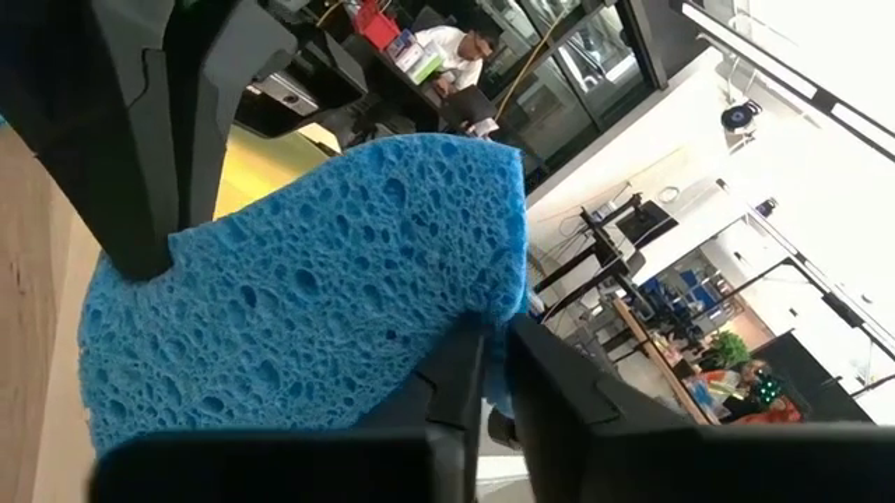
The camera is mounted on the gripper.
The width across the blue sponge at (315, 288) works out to 5.4cm.
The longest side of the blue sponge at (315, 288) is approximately 11.0cm.
